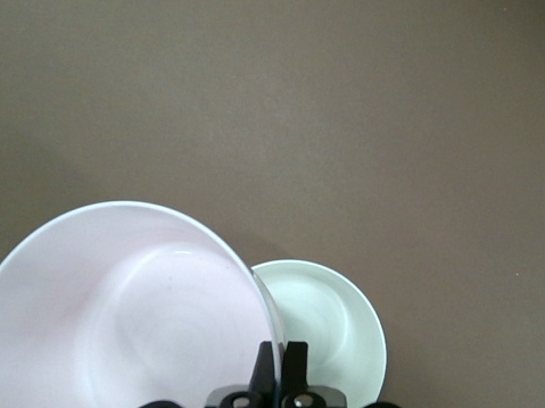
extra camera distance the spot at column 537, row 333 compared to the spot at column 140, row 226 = 13.1 centimeters
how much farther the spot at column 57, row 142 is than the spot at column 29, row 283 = 15.3 centimeters
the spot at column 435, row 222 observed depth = 31.3 centimeters
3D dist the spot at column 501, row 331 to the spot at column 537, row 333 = 2.8 centimeters
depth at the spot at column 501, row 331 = 30.7 centimeters
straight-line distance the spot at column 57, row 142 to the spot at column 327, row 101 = 19.5 centimeters
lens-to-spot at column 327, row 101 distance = 32.0 centimeters
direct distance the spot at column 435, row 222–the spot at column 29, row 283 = 25.2 centimeters
